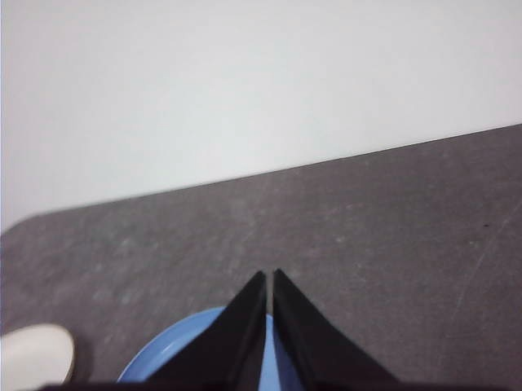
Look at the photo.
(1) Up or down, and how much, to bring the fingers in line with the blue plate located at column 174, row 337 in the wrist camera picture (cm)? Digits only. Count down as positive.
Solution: +24
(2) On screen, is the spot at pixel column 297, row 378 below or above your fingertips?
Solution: below
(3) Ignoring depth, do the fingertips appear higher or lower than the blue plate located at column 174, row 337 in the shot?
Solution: higher
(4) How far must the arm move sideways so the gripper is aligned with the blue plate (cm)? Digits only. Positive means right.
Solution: -11
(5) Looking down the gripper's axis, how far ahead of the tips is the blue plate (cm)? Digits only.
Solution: 24
